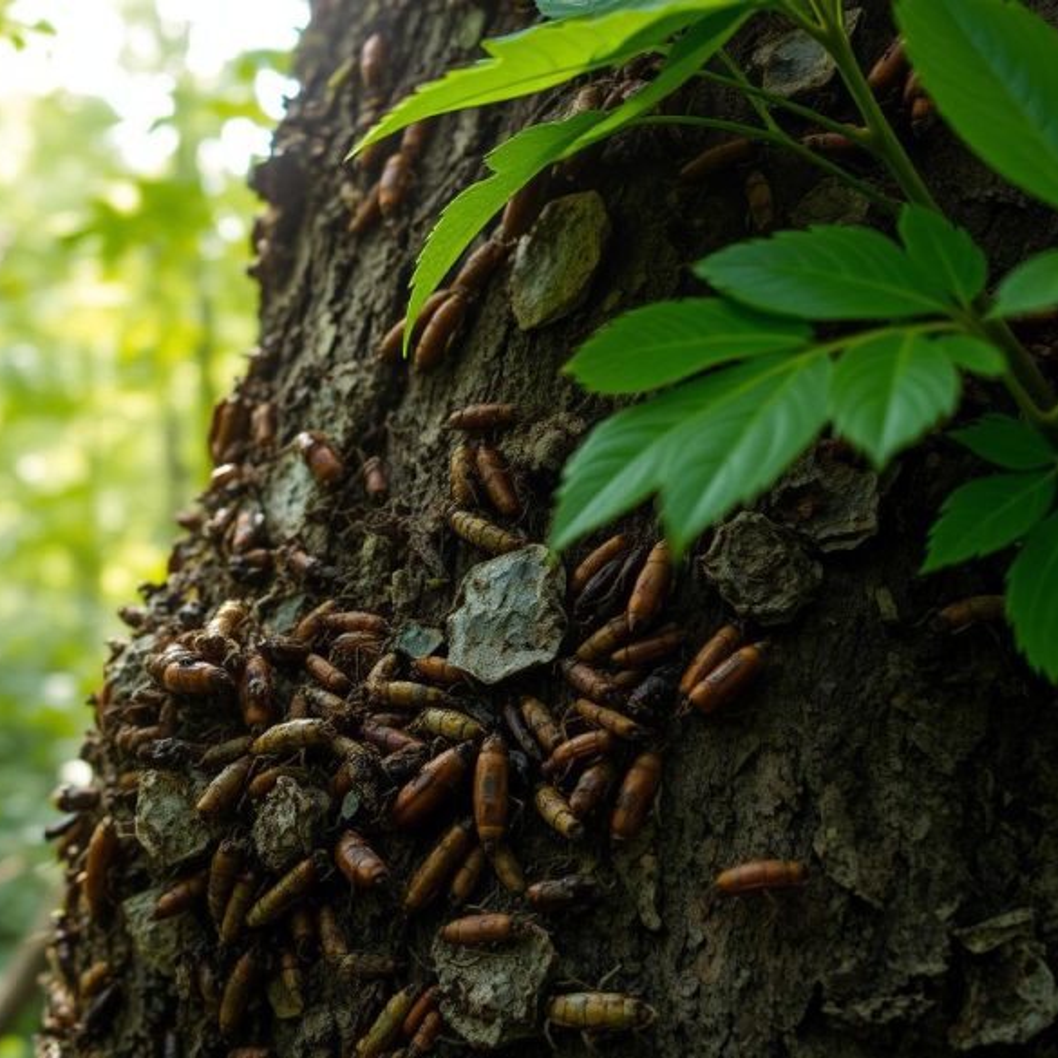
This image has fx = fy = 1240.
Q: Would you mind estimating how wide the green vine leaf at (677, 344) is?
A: Best guess: 21 millimetres.
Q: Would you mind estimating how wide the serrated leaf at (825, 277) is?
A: Best guess: 25 millimetres.
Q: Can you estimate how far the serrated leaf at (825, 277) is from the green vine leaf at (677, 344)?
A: Estimated: 43 millimetres.
